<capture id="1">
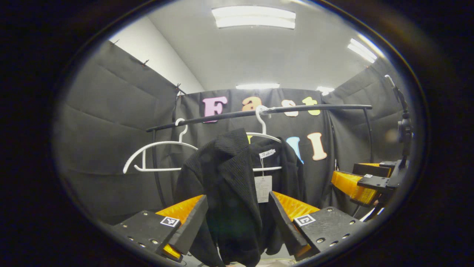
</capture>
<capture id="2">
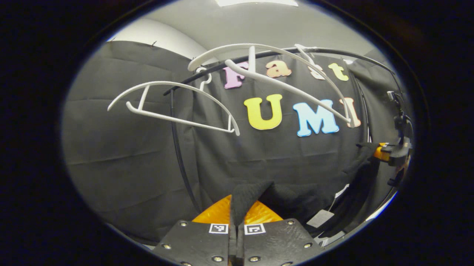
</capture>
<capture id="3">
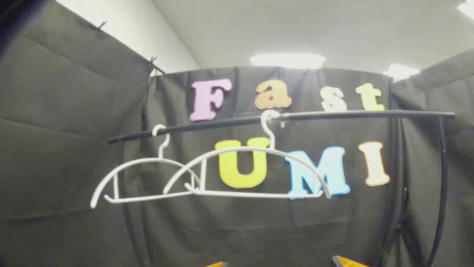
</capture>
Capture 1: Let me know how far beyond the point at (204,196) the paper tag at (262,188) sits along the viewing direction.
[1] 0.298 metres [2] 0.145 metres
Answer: [2] 0.145 metres
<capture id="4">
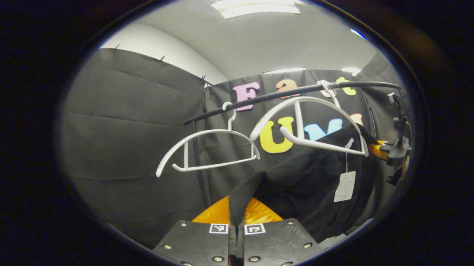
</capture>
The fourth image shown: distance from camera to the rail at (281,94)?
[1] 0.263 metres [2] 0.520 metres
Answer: [1] 0.263 metres
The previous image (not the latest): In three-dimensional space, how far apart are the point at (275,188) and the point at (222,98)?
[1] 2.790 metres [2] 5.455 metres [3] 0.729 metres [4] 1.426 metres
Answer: [3] 0.729 metres
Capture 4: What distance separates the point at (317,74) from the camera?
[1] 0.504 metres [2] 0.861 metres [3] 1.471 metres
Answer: [2] 0.861 metres
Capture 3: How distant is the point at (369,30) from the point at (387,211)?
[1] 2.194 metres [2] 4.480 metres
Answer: [1] 2.194 metres
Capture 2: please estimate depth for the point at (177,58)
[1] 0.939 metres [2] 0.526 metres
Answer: [1] 0.939 metres
